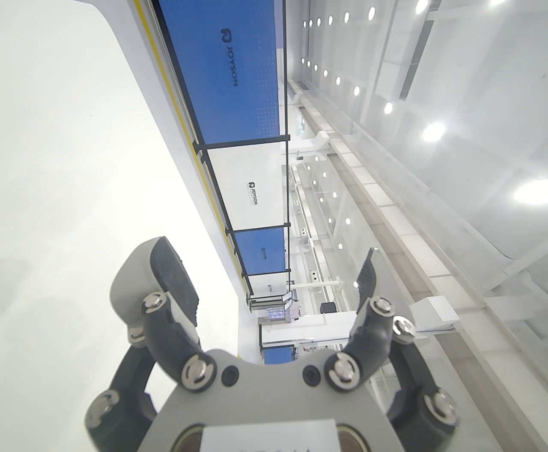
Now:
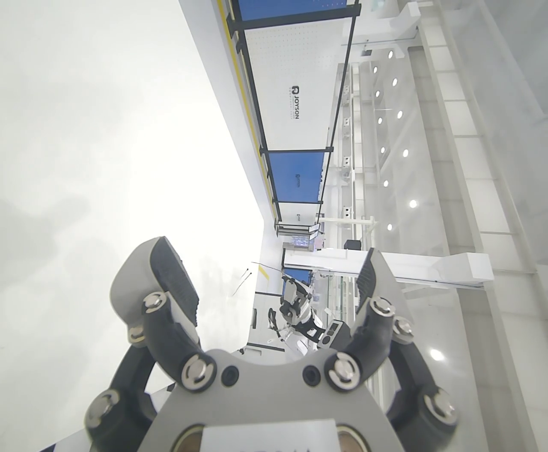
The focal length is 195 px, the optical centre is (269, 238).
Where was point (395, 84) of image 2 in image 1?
[325, 176]
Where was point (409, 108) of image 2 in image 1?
[340, 190]
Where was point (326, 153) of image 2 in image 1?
[285, 227]
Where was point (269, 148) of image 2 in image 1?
[234, 228]
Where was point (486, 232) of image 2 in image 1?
[433, 276]
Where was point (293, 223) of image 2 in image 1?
[265, 295]
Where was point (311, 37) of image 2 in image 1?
[258, 149]
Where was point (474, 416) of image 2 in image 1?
out of view
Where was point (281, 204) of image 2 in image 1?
[250, 278]
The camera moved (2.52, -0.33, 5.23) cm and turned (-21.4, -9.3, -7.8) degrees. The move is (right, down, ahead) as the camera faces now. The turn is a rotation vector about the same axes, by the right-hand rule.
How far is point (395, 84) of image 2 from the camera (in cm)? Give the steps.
Same point in image 1: (325, 176)
Lens distortion: small
With the camera's turn undone = (325, 176) rotated by (21.4, 9.3, 7.8) degrees = (396, 85)
Shift in x = 396 − 395 = 1 px, too small to triangulate
Depth ≈ 449.4 cm
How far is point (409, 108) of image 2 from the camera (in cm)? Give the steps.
Same point in image 1: (340, 190)
Lens distortion: small
With the camera's turn undone = (340, 190) rotated by (21.4, 9.3, 7.8) degrees = (410, 108)
Shift in x = 410 − 409 = 1 px, too small to triangulate
Depth ≈ 406.4 cm
